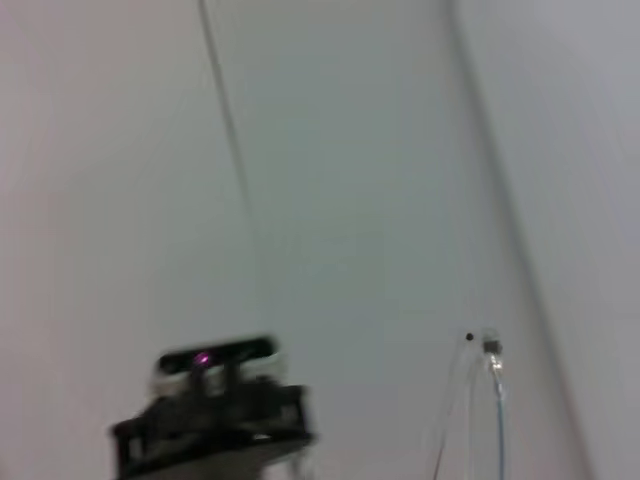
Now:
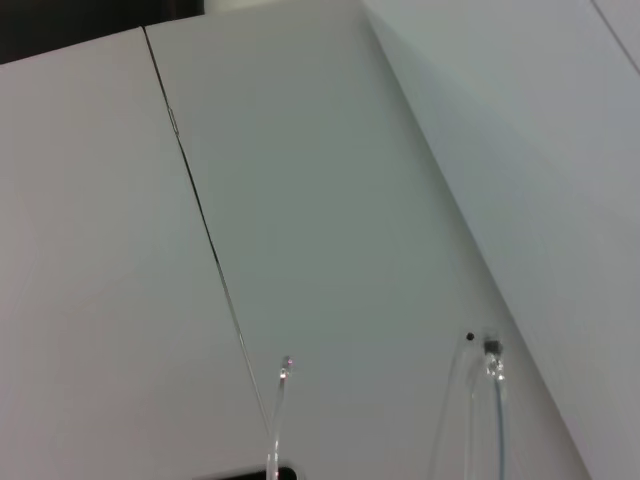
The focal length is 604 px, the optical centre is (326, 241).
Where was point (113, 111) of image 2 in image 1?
out of view
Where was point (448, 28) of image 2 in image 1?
out of view
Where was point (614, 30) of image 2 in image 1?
out of view
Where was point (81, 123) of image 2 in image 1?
out of view
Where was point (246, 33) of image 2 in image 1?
out of view
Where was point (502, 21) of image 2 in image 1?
out of view
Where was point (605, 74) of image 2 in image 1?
out of view
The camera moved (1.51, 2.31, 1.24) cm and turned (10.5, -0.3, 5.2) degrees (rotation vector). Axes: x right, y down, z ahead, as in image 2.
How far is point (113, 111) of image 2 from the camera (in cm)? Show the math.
In image 1: out of view, so can't triangulate
Depth ≈ 81.3 cm
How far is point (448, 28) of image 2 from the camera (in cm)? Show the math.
In image 1: out of view, so can't triangulate
Depth ≈ 72.5 cm
